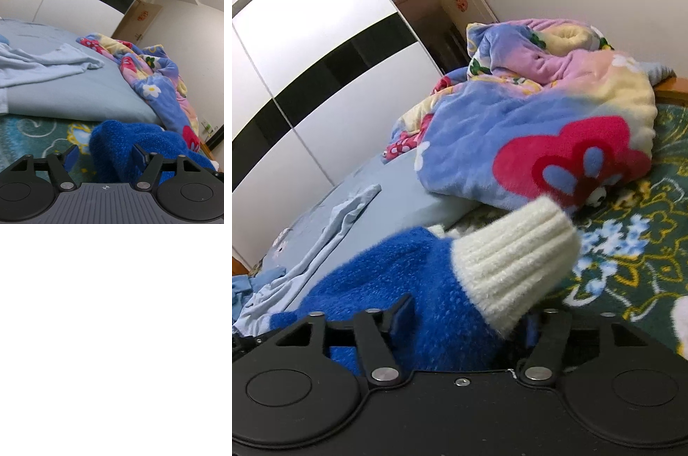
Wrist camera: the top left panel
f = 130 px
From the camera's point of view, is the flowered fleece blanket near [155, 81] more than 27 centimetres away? Yes
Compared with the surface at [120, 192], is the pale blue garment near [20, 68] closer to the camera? No
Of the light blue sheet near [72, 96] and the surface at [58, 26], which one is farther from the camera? The surface at [58, 26] is more distant.
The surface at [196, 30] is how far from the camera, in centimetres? Around 154.0 centimetres.
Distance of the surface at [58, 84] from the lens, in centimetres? 26.7 centimetres from the camera.
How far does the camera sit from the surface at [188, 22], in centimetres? Roughly 164.2 centimetres.
